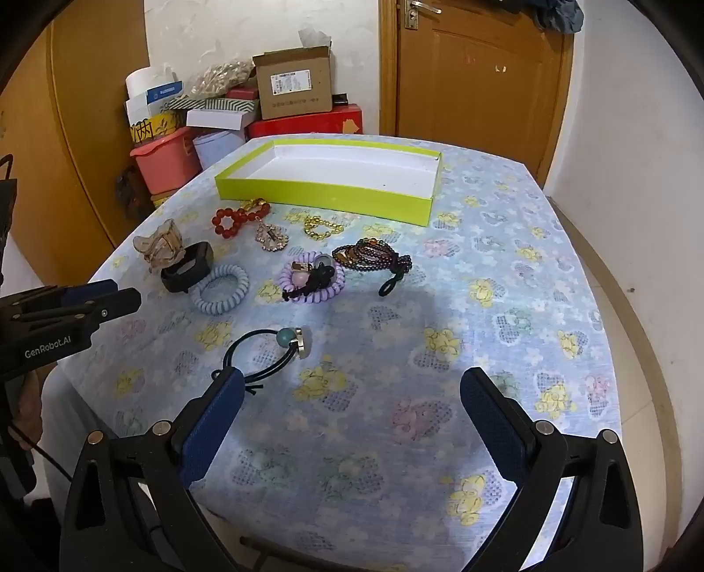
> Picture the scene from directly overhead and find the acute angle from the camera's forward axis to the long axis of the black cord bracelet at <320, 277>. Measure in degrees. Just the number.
48
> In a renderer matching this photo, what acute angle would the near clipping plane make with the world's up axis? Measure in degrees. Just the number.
48
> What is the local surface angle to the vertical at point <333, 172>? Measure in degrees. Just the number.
90
